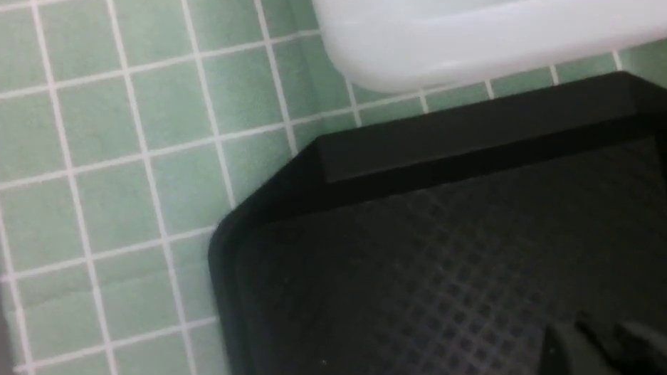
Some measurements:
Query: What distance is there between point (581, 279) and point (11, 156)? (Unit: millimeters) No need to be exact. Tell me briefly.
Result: The actual distance between point (581, 279) and point (11, 156) is close to 318 mm.
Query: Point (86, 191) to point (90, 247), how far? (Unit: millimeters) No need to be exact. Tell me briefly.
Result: The distance of point (86, 191) from point (90, 247) is about 30 mm.
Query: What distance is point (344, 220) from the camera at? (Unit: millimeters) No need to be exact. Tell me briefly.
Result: Seen from the camera, point (344, 220) lies at a depth of 355 mm.
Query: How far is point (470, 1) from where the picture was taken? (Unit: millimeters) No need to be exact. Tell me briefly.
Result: The depth of point (470, 1) is 380 mm.
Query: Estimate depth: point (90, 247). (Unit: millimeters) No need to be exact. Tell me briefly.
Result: The depth of point (90, 247) is 347 mm.
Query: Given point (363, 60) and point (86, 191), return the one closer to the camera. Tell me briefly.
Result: Of point (363, 60) and point (86, 191), the lower depth value goes to point (363, 60).
